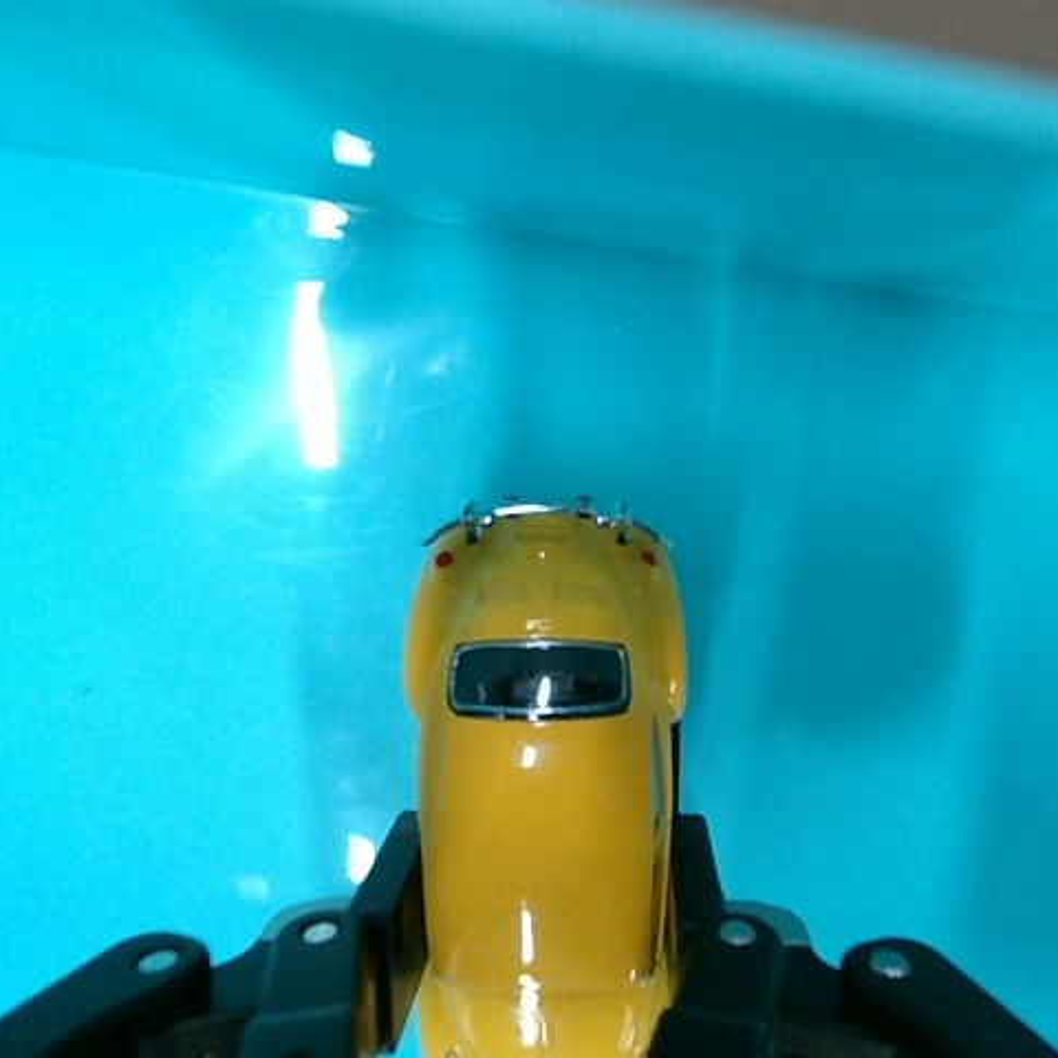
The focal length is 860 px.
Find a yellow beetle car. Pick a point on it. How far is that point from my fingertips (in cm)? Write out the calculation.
Where the fingertips would meet: at (550, 861), depth ≈ 16.4 cm
Yellow beetle car: at (545, 638), depth ≈ 12.5 cm
Forward = object depth - fingertip depth = 12.5 - 16.4 = -3.9 cm
Right of the fingertips ≈ 0.2 cm
Down from the fingertips ≈ -4.8 cm
Distance = sqrt(forward^2 + right^2 + down^2) = sqrt((-3.9)^2 + 0.2^2 + (-4.8)^2) = 6.2 cm
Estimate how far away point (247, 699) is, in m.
0.178
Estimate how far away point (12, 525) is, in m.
0.163
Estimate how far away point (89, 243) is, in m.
0.152
